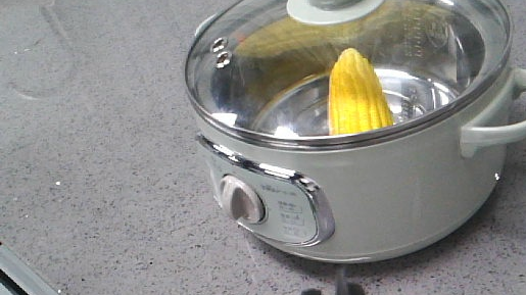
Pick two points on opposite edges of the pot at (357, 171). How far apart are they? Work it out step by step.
Actual size ≈ 24.4 cm
Edge pixels: (215, 196), (509, 15)
Size in pixels = √((509 − 215)² + (196 − 15)²) = 345 px
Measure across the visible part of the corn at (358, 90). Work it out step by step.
Actual size ≈ 4.4 cm
Edge pixels: (329, 93), (382, 88)
Size in pixels = √((382 − 329)² + (93 − 88)²) = 53 px
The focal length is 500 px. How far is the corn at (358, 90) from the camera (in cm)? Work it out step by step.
Depth = focal length × actual size ÷ size in pixels = 500 × 4.4 ÷ 53 = 41.5 cm
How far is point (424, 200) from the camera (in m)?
0.335
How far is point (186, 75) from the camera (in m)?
0.378
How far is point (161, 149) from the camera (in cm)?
54.5
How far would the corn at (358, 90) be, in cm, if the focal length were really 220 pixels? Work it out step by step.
Depth = focal length × actual size ÷ size in pixels = 220 × 4.4 ÷ 53 = 18.3 cm
